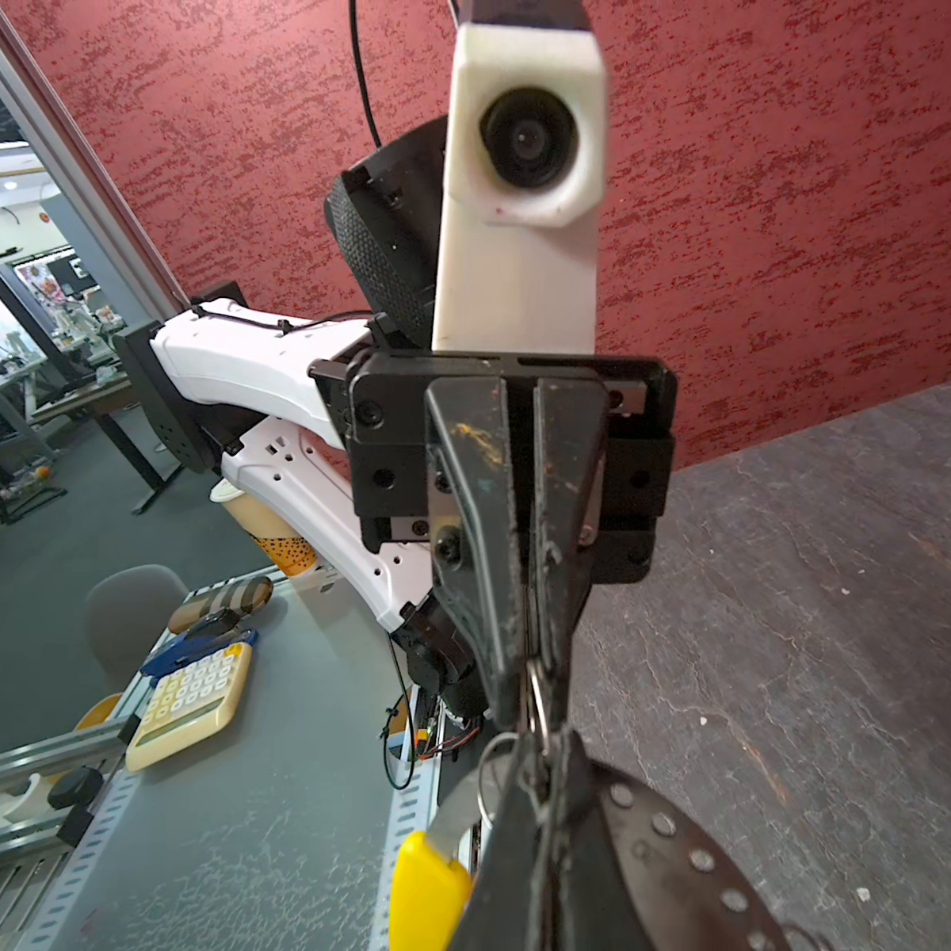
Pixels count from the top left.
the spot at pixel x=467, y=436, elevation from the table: 38.3cm.
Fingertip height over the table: 35.2cm.
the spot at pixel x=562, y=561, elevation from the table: 36.8cm.
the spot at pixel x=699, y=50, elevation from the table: 42.5cm.
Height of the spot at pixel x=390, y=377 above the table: 39.5cm.
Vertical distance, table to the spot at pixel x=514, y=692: 36.2cm.
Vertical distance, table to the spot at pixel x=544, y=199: 42.2cm.
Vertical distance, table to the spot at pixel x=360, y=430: 38.5cm.
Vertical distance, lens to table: 44.0cm.
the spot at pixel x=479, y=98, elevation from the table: 44.4cm.
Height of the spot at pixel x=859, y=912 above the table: 0.0cm.
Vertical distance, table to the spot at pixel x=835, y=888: 0.0cm.
